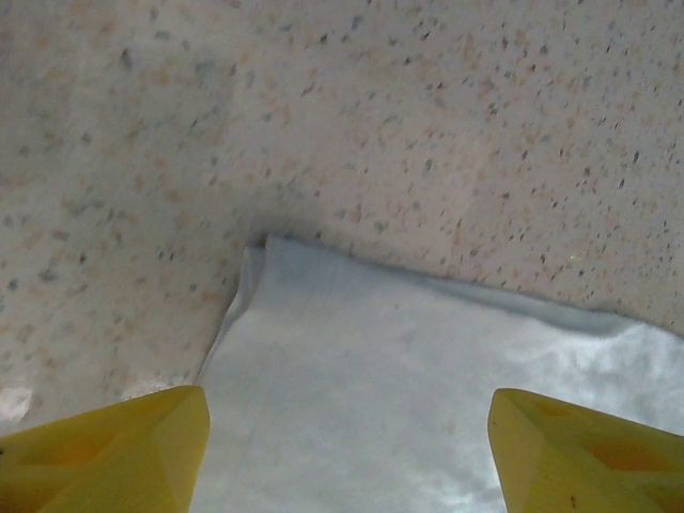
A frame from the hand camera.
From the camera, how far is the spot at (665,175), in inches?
7.1 inches
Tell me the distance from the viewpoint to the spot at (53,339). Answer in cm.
11.1 centimetres
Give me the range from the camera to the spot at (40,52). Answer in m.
0.092 metres
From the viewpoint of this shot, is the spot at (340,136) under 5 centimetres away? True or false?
false
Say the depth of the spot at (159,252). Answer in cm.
11.4 centimetres
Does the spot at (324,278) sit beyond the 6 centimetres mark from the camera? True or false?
true
